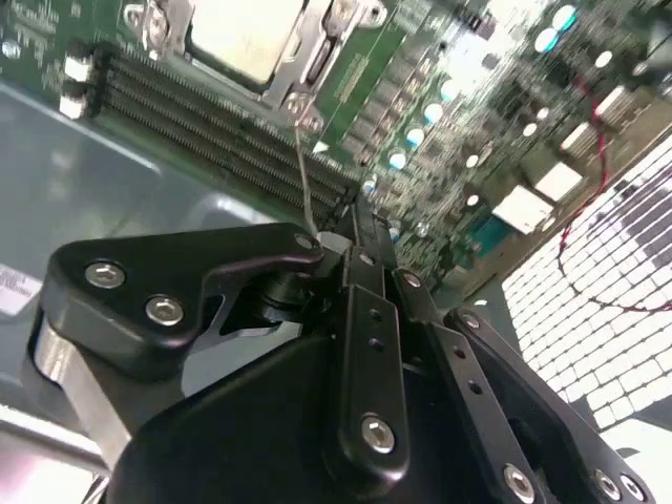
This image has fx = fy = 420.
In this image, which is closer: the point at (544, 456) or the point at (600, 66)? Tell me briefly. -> Closer: the point at (544, 456)
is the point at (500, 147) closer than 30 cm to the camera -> Yes
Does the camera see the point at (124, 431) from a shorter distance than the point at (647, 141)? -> Yes
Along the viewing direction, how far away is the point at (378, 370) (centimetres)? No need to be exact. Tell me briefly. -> About 8 cm.
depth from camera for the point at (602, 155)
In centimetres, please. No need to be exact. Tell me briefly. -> About 18 cm from the camera.
